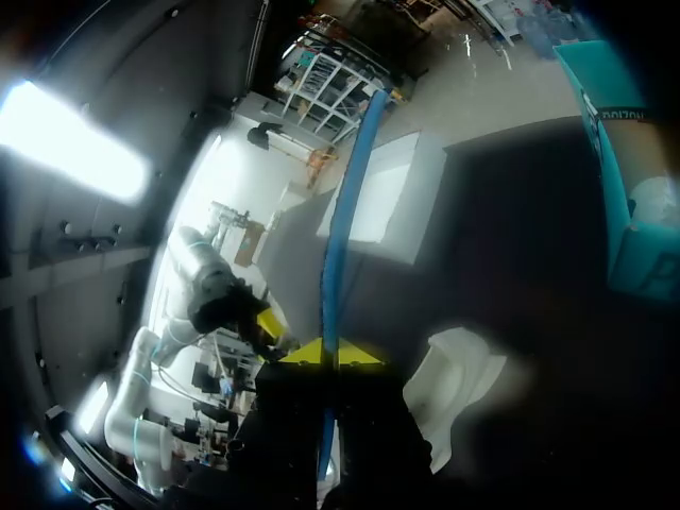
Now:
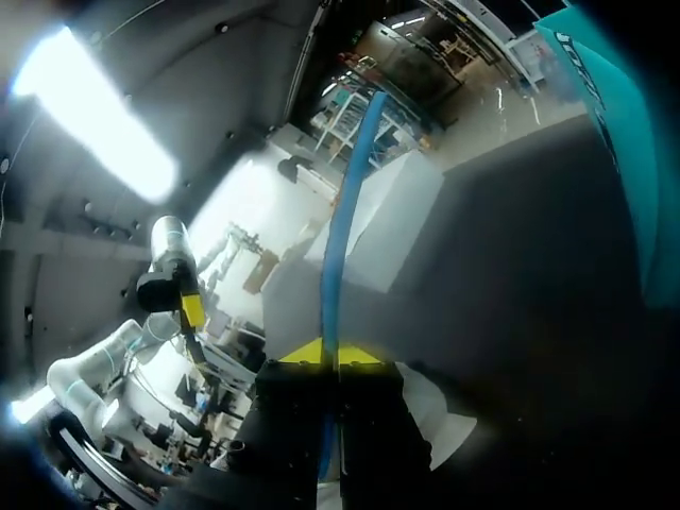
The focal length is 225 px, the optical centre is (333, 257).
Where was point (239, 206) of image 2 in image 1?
[216, 183]
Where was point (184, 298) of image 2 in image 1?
[258, 315]
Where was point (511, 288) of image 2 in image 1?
[516, 265]
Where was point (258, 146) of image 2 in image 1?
[224, 120]
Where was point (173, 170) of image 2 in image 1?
[145, 169]
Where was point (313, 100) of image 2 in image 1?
[276, 65]
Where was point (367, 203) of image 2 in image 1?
[380, 184]
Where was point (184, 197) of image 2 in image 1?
[158, 187]
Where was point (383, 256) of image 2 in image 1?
[406, 235]
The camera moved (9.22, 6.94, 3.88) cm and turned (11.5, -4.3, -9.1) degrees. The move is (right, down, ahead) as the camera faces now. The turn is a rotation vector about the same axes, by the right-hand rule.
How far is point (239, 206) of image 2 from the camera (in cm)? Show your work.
In image 1: (216, 183)
Lens distortion: too large to triangulate
Depth by eye ≈ 428.4 cm
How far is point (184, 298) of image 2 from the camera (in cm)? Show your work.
In image 1: (258, 315)
Lens distortion: too large to triangulate
Depth by eye ≈ 24.0 cm
